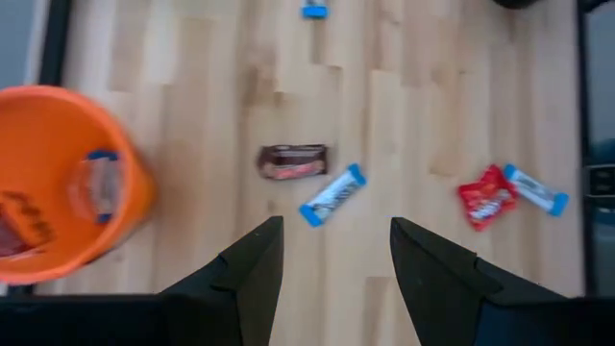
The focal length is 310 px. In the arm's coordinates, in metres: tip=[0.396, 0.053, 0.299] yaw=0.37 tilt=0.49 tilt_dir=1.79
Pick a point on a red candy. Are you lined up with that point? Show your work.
Red candy: pixel (487, 195)
Going straight down, the gripper lands at: (301, 222)
Gap right in the picture: about 0.248 m
Gap up in the picture: about 0.035 m
Picture right, in the arm's axes = (cos(yaw), sin(yaw)) = (cos(0.37), sin(0.37)) = (0.932, 0.362)
Picture up, in the arm's axes = (-sin(yaw), cos(yaw)) = (-0.362, 0.932)
Move = gap right * picture right + gap up * picture up = 0.248 * (0.932, 0.362) + 0.035 * (-0.362, 0.932) = (0.218, 0.122) m
New position = tip + move = (0.396, 0.053) + (0.218, 0.122) = (0.614, 0.175) m
Length of the move = sqrt(0.218^2 + 0.122^2) = 0.250 m
Lined up (within 0.02 m)? 0.250 >= 0.02, so no
